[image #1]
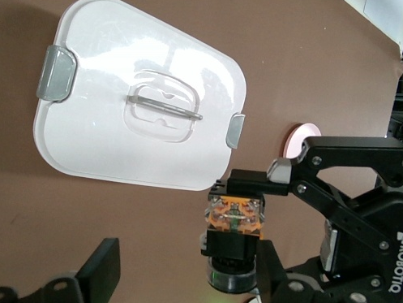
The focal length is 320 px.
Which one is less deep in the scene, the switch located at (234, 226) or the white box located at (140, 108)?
The switch.
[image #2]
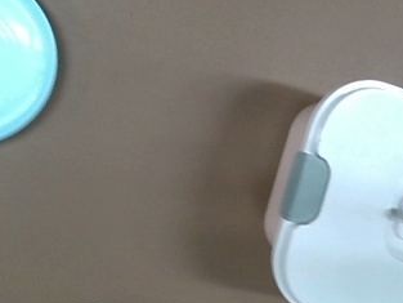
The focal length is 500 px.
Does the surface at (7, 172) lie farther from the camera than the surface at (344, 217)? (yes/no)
Yes.
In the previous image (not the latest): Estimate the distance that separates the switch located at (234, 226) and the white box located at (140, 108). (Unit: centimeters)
26.9 cm.
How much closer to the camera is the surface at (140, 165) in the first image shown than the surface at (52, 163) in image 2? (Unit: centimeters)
11.1 cm.
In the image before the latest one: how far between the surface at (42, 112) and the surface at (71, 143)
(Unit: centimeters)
5.0 cm.
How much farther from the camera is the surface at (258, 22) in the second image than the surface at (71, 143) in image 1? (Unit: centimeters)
18.8 cm.
